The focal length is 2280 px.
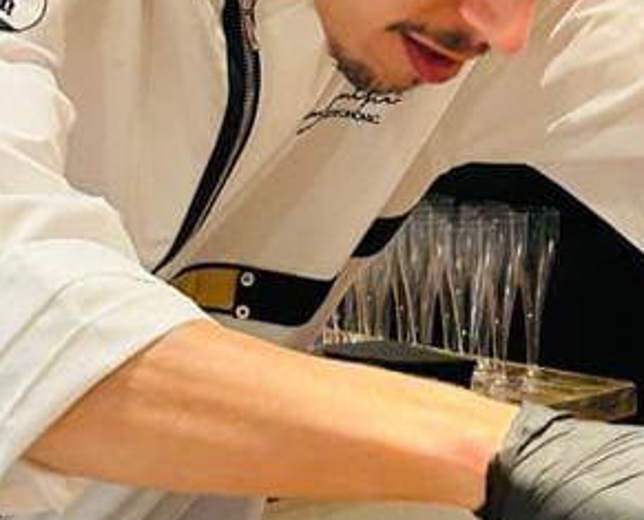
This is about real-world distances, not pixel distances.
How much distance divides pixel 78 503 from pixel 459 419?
1.64ft

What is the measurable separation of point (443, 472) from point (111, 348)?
189 millimetres

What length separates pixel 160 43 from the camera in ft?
5.05

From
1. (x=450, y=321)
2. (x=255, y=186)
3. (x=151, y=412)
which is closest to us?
(x=151, y=412)

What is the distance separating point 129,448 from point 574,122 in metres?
0.71

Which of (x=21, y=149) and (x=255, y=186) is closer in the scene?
(x=21, y=149)

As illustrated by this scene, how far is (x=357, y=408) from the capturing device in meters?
1.23

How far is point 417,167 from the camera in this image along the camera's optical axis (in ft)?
5.94

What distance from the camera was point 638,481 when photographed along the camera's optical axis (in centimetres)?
122

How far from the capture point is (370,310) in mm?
2877

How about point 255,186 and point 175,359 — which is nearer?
point 175,359

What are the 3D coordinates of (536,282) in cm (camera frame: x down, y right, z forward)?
(3, 28, 293)

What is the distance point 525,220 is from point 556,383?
0.74 ft

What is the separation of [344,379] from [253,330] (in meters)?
0.47

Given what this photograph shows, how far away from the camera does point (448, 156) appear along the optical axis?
1832mm

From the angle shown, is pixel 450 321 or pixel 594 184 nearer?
pixel 594 184

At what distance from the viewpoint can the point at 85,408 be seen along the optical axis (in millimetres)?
1210

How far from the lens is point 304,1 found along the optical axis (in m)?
1.53

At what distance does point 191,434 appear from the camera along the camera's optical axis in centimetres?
122

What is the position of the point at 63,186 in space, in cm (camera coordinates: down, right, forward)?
(-4, -14, 126)

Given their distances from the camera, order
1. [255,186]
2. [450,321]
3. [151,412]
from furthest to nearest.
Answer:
1. [450,321]
2. [255,186]
3. [151,412]

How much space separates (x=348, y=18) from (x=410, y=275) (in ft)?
4.68

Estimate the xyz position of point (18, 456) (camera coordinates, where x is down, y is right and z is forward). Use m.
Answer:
(0.10, -0.16, 1.21)
